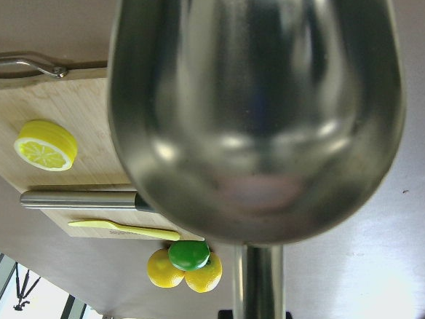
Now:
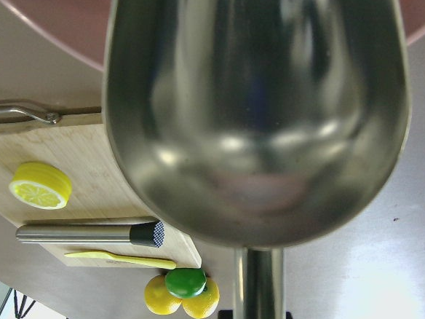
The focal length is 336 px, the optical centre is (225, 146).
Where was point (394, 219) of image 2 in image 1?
[404, 191]
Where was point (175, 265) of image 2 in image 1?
[179, 236]
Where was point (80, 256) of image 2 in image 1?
[83, 225]
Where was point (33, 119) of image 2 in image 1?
[39, 73]
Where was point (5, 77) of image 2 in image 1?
[11, 26]
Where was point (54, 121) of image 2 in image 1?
[61, 75]
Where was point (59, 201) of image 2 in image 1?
[64, 162]
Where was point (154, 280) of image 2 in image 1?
[157, 253]
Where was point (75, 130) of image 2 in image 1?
[82, 85]
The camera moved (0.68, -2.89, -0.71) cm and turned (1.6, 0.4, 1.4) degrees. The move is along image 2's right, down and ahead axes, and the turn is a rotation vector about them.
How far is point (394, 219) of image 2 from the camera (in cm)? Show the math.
In image 1: (404, 191)
Lens distortion: small
Corrected for the turn = (404, 191) rotated by (-1.6, -0.4, -1.4) degrees = (403, 196)
Disparity in y = 196 − 219 = -23 px
Pixels from centre = 196 − 146 = 50 px
Depth = (focal length × move down − pixels from centre × move ahead) ÷ disparity = (336 × (-2.89) − 50 × (-0.71)) ÷ (-23) = (-971.04 − (-35.5)) ÷ (-23) = -935.54 ÷ (-23) = 40.7 cm
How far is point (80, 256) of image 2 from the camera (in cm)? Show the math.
In image 1: (83, 225)
Lens distortion: small
Corrected for the turn = (83, 225) rotated by (-1.6, -0.4, -1.4) degrees = (81, 239)
Disparity in y = 239 − 256 = -17 px
Pixels from centre = 239 − 146 = 93 px
Depth = (focal length × move down − pixels from centre × move ahead) ÷ disparity = (336 × (-2.89) − 93 × (-0.71)) ÷ (-17) = (-971.04 − (-66.03)) ÷ (-17) = -905.01 ÷ (-17) = 53.2 cm
